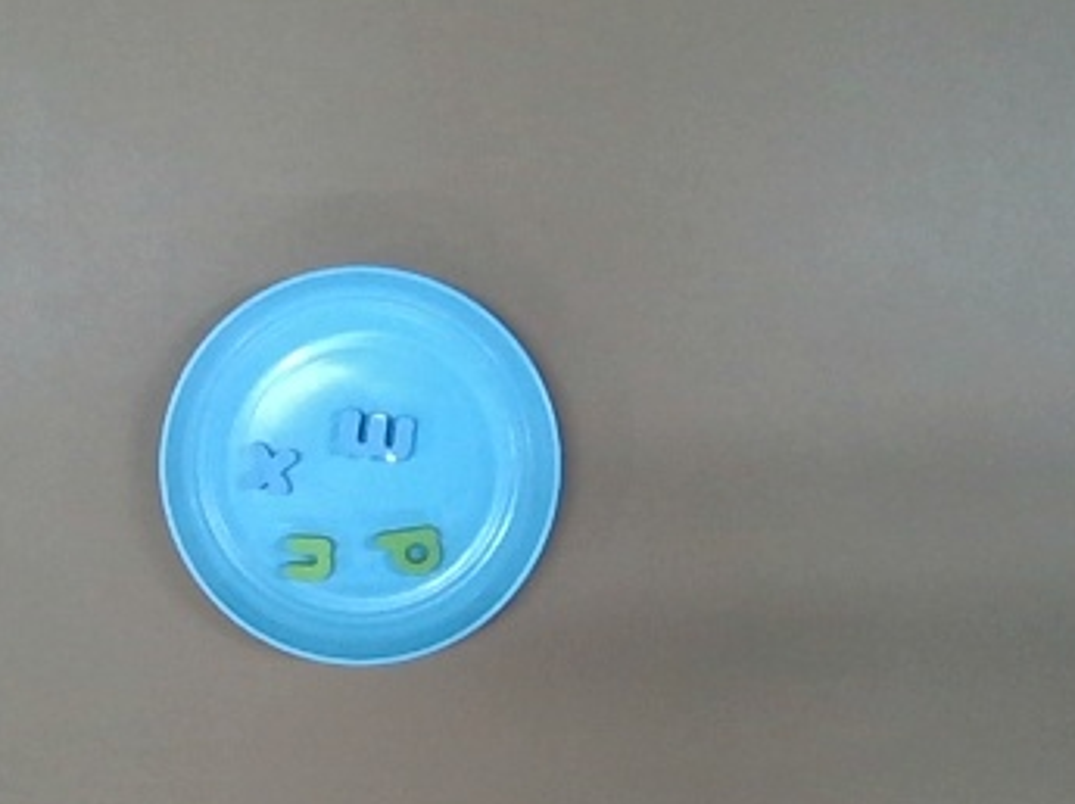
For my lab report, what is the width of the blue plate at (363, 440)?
19.9 centimetres
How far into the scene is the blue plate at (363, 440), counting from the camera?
61.8 centimetres
